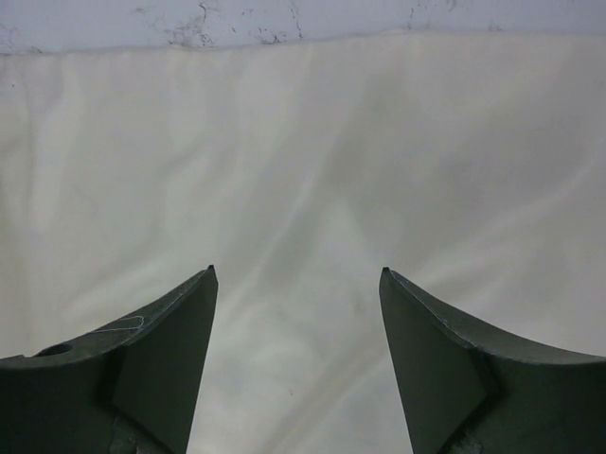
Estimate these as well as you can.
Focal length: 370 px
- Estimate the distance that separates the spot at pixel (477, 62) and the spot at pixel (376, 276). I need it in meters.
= 0.139
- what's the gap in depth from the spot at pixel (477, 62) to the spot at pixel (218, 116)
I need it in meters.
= 0.058
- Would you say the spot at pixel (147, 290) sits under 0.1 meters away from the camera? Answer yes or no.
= no
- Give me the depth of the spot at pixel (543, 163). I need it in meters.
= 0.201
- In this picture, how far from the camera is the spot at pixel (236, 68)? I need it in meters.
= 0.263
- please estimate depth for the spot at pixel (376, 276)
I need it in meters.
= 0.234
